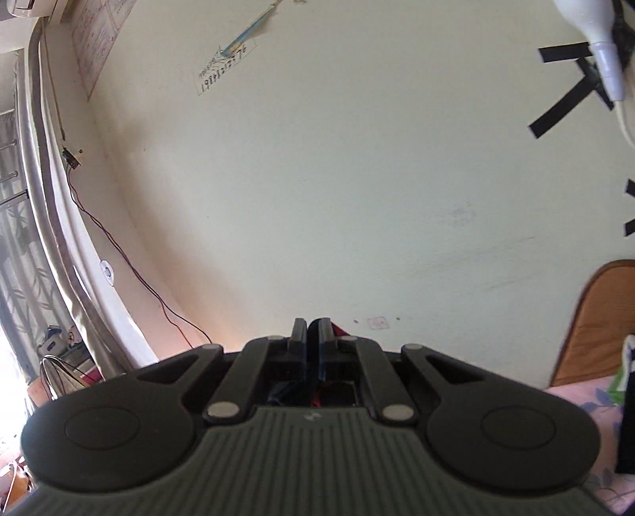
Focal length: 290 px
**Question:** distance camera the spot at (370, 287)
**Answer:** approx. 41.2 centimetres

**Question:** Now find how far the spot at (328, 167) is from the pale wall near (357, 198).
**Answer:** approx. 5.4 centimetres

